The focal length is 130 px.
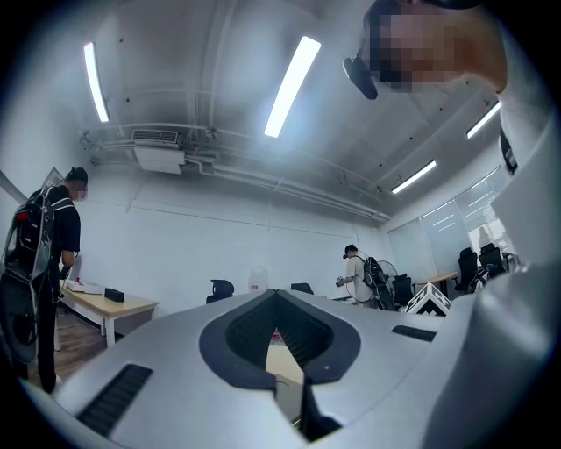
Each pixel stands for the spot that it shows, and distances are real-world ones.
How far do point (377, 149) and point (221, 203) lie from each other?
12.430ft

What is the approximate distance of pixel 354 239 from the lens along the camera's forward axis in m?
3.218

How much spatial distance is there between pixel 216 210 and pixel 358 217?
396.3 cm

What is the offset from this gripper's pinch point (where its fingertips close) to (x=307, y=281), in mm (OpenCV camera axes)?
(501, 1001, 2132)

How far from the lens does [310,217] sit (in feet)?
9.617

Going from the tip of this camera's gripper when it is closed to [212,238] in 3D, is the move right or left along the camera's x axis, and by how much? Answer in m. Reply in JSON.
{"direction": "left", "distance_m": 1.075}

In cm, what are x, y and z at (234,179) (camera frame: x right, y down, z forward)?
(-75.0, -75.0, 208.7)

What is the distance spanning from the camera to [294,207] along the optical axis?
286.2 centimetres

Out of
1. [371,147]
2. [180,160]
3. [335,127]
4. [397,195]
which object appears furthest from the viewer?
[397,195]

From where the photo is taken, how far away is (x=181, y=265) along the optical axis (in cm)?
163.1

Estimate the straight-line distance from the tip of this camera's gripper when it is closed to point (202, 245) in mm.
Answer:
2153

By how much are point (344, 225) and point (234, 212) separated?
2.720 m

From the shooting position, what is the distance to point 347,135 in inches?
91.79

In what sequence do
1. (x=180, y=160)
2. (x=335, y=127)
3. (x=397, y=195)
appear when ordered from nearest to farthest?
(x=180, y=160), (x=335, y=127), (x=397, y=195)

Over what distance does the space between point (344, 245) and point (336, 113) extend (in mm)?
2868

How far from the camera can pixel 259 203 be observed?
2.585 metres

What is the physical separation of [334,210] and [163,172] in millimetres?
4103

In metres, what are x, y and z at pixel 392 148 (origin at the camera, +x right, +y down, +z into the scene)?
(2.864, -1.909, 2.450)

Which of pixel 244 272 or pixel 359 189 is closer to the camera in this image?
pixel 244 272

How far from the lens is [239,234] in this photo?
216.9 centimetres

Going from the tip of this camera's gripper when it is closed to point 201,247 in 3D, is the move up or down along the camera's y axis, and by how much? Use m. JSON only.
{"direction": "down", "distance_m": 0.317}

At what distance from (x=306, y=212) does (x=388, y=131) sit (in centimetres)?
274.5

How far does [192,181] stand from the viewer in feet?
7.316

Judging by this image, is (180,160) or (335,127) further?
(335,127)

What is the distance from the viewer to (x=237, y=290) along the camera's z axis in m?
1.791

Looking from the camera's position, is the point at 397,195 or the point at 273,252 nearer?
the point at 273,252

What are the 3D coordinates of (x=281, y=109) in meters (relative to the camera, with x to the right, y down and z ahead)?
(0.030, -1.283, 1.196)
